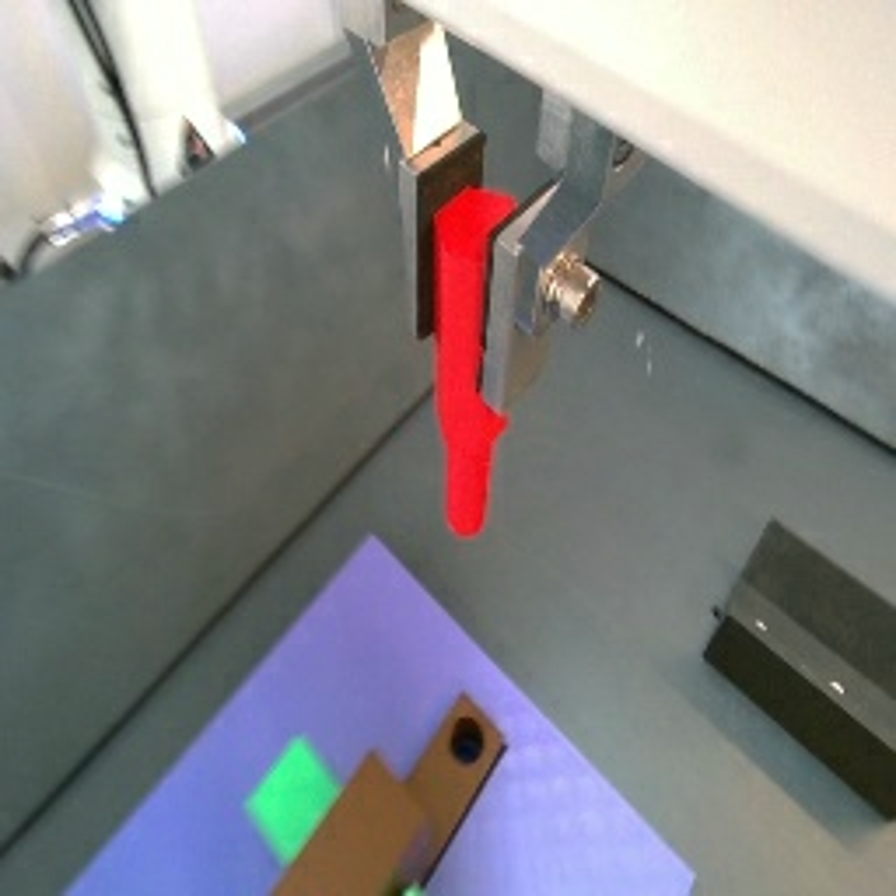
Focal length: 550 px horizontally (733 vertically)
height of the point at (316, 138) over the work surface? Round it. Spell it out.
fifteen centimetres
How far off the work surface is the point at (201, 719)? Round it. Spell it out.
zero centimetres
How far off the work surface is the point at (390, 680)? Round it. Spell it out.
five centimetres
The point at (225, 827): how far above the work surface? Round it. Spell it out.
five centimetres
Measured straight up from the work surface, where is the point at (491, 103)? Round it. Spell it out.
twelve centimetres
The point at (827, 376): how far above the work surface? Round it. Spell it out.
two centimetres
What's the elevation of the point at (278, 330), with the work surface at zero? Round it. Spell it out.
nine centimetres
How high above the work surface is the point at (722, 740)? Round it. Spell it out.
zero centimetres
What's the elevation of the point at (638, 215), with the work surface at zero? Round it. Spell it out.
five centimetres
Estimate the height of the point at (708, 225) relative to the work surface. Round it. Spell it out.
six centimetres
